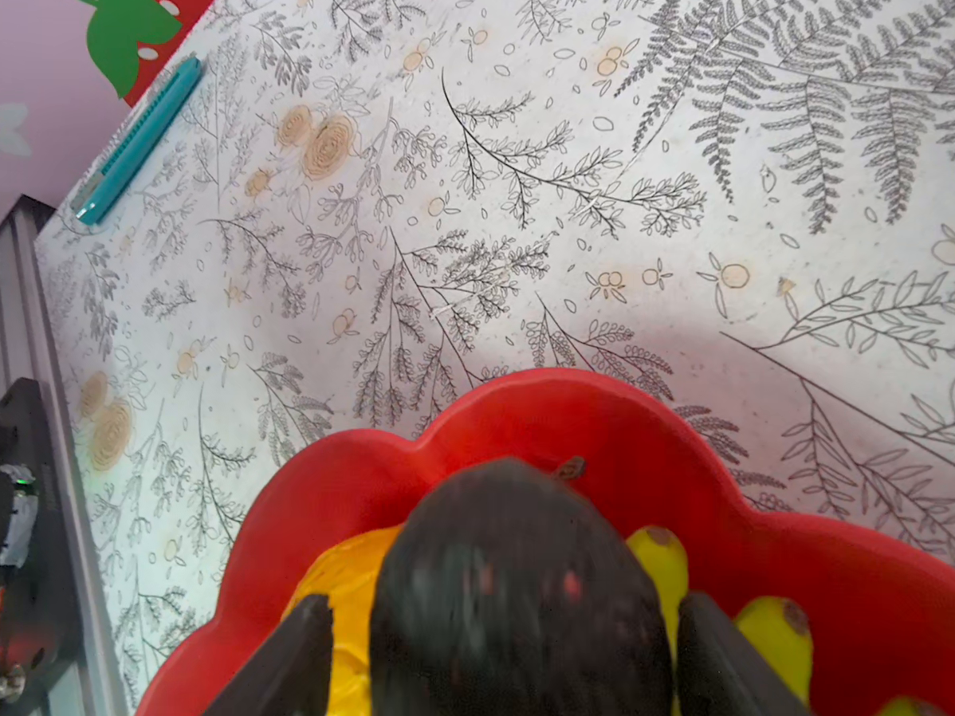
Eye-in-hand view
**Question:** Where is the red scalloped fruit bowl at (909, 602) left-right relative to the gripper fingers, and how far? No need to be exact.
**Answer:** 7 centimetres right.

**Question:** camera image wise should i go up or down to be aiming at the black avocado at (518, 626)
**Answer:** It's up.

**Question:** i need the depth for the red scalloped fruit bowl at (909, 602)
No need to be exact.
**Answer:** Approximately 10 centimetres.

